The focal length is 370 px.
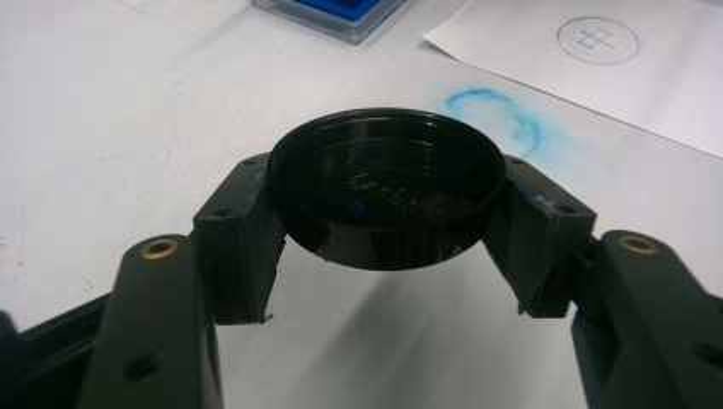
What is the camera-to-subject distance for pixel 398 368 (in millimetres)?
120

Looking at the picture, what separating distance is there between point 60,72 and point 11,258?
0.128 m

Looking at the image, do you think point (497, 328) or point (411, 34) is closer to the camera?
point (497, 328)

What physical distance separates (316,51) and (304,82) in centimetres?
2.6

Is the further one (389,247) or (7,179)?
(7,179)

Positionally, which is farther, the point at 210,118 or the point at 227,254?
the point at 210,118

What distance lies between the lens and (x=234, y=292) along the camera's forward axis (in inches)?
2.82

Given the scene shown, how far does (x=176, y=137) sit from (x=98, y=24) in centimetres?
13.8

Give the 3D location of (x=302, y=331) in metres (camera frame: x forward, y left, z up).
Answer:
(0.129, 0.021, -0.044)

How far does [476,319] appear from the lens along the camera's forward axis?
4.98 inches

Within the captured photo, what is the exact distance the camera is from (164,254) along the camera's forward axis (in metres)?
0.066

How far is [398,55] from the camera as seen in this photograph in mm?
203

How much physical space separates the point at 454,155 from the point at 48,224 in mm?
177

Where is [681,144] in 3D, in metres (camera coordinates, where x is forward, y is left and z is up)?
(0.157, -0.136, 0.026)

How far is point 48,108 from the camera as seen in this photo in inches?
8.08

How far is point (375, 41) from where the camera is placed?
211 mm

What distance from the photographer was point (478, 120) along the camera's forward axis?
0.174 m

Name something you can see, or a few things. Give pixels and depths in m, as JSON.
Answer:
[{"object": "round black lid", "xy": [384, 196], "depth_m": 0.092}]
